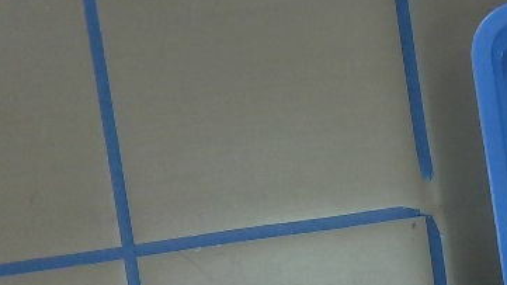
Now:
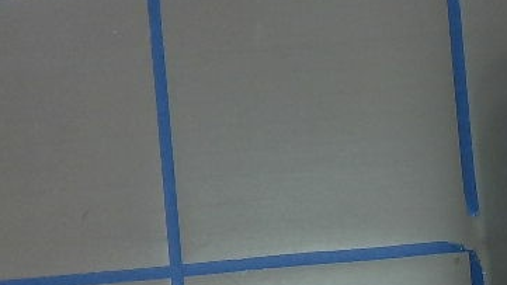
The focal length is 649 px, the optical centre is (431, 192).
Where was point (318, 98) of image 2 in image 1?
[261, 66]
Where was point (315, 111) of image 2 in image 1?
[259, 80]
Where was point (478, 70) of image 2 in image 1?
[425, 28]
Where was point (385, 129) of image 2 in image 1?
[332, 95]
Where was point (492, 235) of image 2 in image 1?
[448, 197]
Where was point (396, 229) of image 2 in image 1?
[350, 197]
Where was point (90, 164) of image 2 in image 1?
[32, 147]
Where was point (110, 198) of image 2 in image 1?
[55, 181]
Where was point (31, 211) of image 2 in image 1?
out of view
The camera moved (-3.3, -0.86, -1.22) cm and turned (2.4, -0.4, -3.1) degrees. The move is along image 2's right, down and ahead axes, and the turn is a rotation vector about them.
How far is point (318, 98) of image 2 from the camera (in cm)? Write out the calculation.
Same point in image 1: (261, 66)
Lens distortion: small
With the camera's turn undone = (261, 66) rotated by (-2.4, 0.4, 3.1) degrees = (273, 85)
Parallax in x = 273 − 318 = -45 px
Pixels from centre = 273 − 431 = -158 px
Depth = (focal length × move right − pixels from centre × move ahead) / parallax = (649 × (-3.3) − (-158) × (-1.22)) / (-45) = (-2141.7 − 192.76) / (-45) = -2334.46 / (-45) = 51.9 cm
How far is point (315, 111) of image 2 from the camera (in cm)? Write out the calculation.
Same point in image 1: (259, 80)
Lens distortion: small
With the camera's turn undone = (259, 80) rotated by (-2.4, 0.4, 3.1) degrees = (270, 99)
Parallax in x = 270 − 315 = -45 px
Pixels from centre = 270 − 431 = -161 px
Depth = (focal length × move right − pixels from centre × move ahead) / parallax = (649 × (-3.3) − (-161) × (-1.22)) / (-45) = (-2141.7 − 196.42) / (-45) = -2338.12 / (-45) = 52.0 cm
